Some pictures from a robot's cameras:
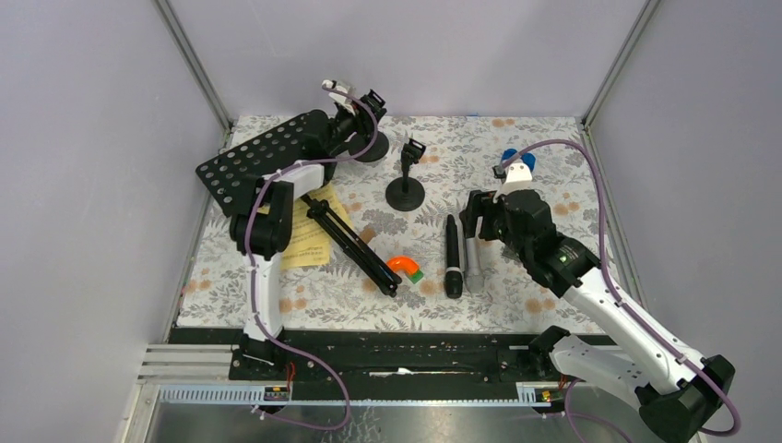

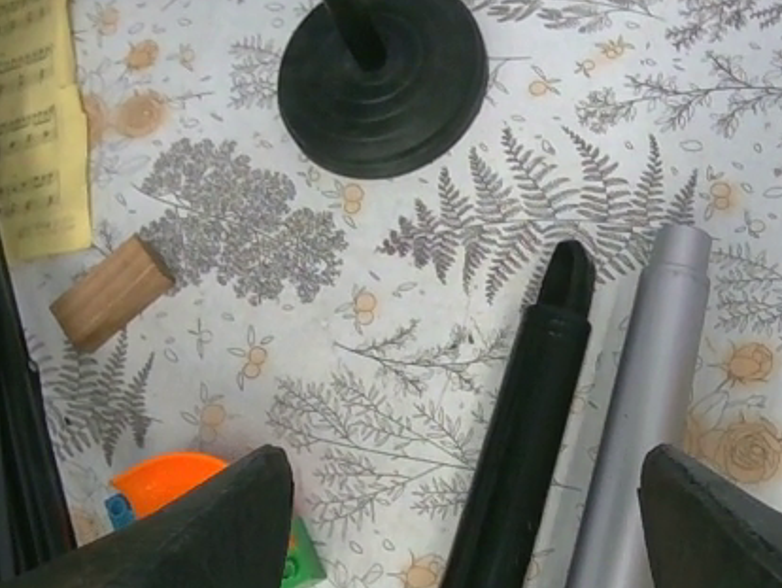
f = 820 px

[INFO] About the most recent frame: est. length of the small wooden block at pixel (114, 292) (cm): 6.2
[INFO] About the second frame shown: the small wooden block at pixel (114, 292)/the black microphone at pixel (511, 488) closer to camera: black microphone
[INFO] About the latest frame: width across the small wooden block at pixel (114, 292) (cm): 3.4
